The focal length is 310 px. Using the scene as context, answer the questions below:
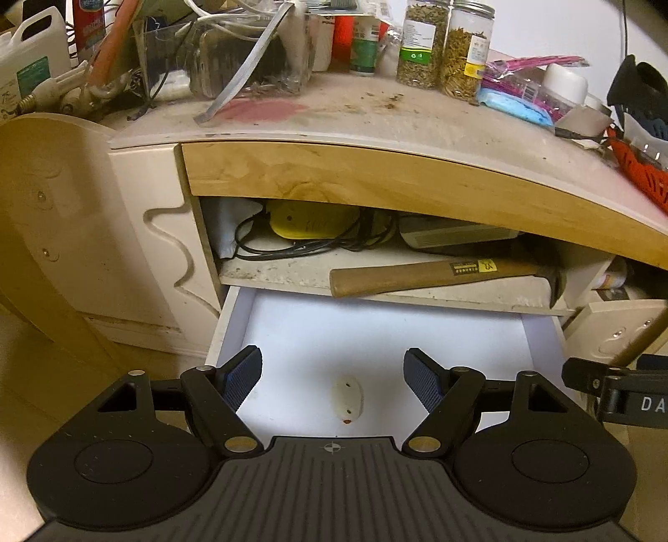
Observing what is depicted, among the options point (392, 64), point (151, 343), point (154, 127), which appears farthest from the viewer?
point (151, 343)

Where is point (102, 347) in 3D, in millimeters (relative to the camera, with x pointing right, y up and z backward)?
(-237, -69, -252)

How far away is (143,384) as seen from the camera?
7.8 centimetres

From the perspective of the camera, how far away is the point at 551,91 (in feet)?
1.083

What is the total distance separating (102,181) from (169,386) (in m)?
0.250

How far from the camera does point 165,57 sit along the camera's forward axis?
206mm

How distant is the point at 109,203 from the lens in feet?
0.794

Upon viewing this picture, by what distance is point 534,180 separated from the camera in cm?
18.5

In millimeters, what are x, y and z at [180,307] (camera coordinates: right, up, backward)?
(-172, -31, -324)

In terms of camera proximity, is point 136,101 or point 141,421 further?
point 136,101

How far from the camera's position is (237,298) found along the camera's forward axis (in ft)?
1.063

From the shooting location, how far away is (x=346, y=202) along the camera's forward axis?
0.219m

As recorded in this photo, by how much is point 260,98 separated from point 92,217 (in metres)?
0.215

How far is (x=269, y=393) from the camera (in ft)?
1.045

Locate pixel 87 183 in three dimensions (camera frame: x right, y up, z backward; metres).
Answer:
(-0.241, 0.096, -0.226)

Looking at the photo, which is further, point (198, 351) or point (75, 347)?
point (198, 351)

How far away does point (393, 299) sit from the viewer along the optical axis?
0.315 metres

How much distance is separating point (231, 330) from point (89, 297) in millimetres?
259

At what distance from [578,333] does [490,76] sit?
1.243 ft

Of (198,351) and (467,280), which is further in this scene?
(198,351)

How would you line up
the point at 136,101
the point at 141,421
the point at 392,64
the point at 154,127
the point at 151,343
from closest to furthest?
the point at 141,421 < the point at 154,127 < the point at 136,101 < the point at 392,64 < the point at 151,343

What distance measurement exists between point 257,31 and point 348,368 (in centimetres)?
35.9

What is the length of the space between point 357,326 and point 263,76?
0.988 feet
